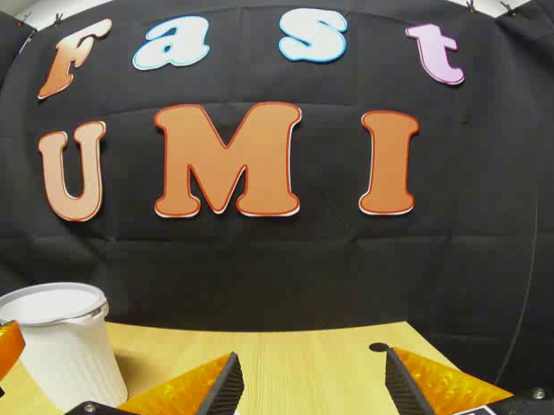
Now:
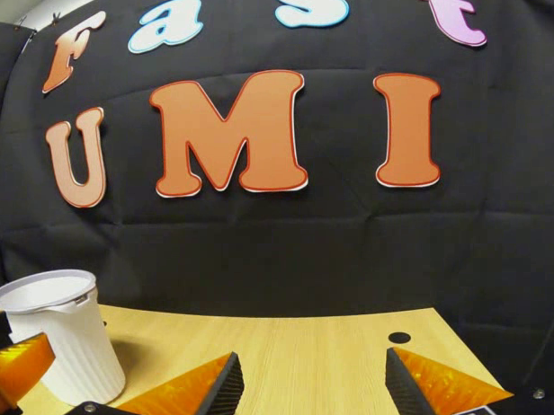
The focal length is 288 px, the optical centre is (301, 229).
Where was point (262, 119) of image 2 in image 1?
[261, 149]
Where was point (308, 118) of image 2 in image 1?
[302, 149]
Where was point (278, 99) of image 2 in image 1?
[277, 130]
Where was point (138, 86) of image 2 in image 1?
[141, 104]
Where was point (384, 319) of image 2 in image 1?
[362, 331]
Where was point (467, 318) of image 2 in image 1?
[437, 330]
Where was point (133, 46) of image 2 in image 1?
[138, 61]
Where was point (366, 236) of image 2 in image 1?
[348, 258]
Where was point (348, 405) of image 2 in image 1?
[345, 406]
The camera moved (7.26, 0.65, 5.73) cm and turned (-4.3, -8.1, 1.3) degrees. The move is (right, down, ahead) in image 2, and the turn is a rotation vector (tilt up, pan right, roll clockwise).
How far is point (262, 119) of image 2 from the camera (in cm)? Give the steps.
Same point in image 1: (261, 149)
Lens distortion: too large to triangulate
Depth ≈ 55.8 cm
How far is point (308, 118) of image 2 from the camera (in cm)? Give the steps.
Same point in image 1: (302, 149)
Lens distortion: too large to triangulate
Depth ≈ 56.8 cm
